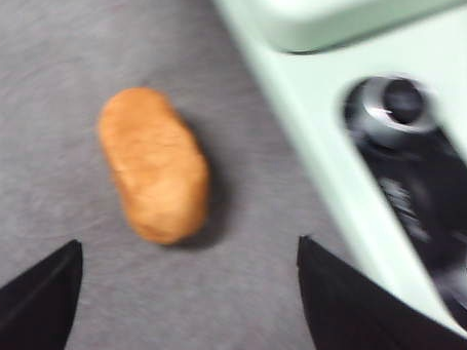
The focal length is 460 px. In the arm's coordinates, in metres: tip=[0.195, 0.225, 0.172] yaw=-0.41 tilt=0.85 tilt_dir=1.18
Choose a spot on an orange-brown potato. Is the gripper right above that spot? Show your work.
Orange-brown potato: pixel (158, 167)
Going straight down, the gripper lands at: (192, 320)
Gap right in the picture ~ -0.019 m
Gap up in the picture ~ 0.069 m
Picture right, in the arm's axes = (cos(yaw), sin(yaw)) = (cos(-0.41), sin(-0.41)) = (0.917, -0.399)
Picture up, in the arm's axes = (-sin(yaw), cos(yaw)) = (0.399, 0.917)
Move = gap right * picture right + gap up * picture up = -0.019 * (0.917, -0.399) + 0.069 * (0.399, 0.917) = (0.010, 0.071) m
Goal = tip + move = (0.195, 0.225) + (0.010, 0.071) = (0.205, 0.296) m
Distance to move = sqrt(0.010**2 + 0.071**2) = 0.072 m
Lined up (within 0.02 m)? 0.072 >= 0.02, so no
